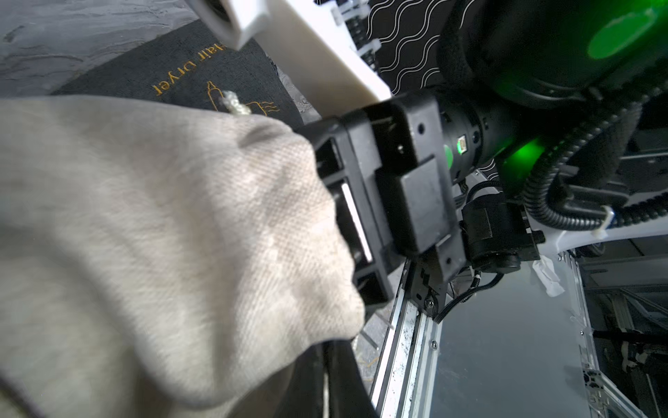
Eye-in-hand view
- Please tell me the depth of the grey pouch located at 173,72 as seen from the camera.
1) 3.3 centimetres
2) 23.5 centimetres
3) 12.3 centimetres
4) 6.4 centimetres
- 2
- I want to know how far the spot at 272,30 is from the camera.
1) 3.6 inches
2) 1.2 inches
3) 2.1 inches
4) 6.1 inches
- 1
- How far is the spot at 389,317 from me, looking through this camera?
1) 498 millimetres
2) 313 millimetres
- 2
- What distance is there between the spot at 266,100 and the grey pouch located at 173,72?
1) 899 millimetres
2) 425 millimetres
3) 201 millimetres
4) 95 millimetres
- 4
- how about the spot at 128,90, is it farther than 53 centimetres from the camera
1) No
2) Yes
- 1
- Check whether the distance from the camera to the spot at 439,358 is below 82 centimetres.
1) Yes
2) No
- 1
